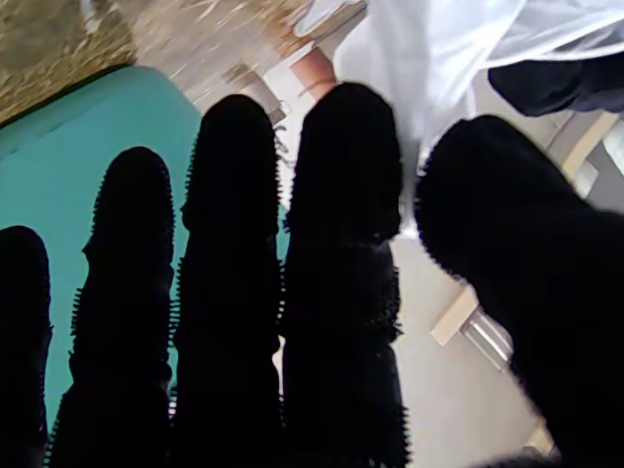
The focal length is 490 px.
Q1. I want the one farther from the camera, the spot at (14, 42) or the spot at (81, 63).
A1. spot at (81, 63)

Q2. What is the true 3D distance from the spot at (136, 35) to the spot at (81, 63)? Measure in centimetres.
A2. 3

Q3. Compute the depth of the spot at (532, 176) in camera coordinates. Measure in centimetres.
A3. 8

